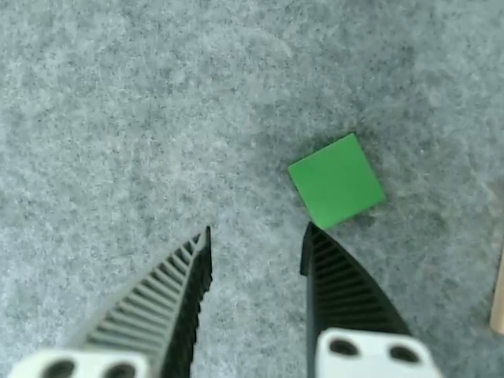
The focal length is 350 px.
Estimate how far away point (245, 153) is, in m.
0.181
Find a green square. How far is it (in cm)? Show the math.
Location: (336, 184)
Edges: (303, 199), (369, 166)
Size in the image = √((369 - 303)² + (199 - 166)²) = 74 px
True size ≈ 3.5 cm
Depth = focal length · true size / size in the image = 350 · 3.5 / 74 = 16.6 cm
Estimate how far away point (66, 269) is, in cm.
18.8
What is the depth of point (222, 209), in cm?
18.3
